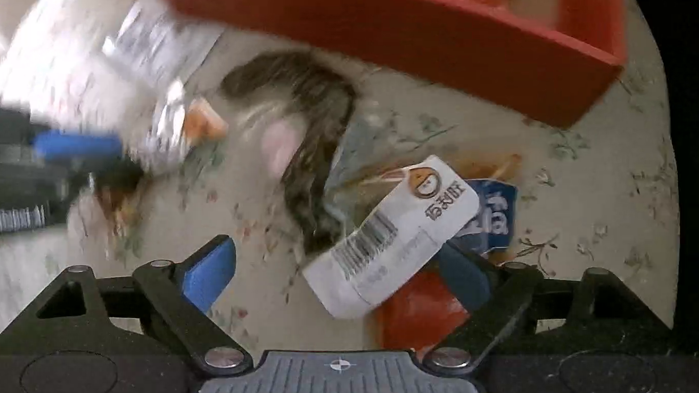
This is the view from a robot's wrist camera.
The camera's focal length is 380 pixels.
A gripper closing on the white barcoded packet needs an opening of about 0.031 m.
The depth of the white barcoded packet is 0.157 m.
The depth of the floral bedcover is 0.180 m.
The estimate for the length of the white barcoded packet is 0.082 m.
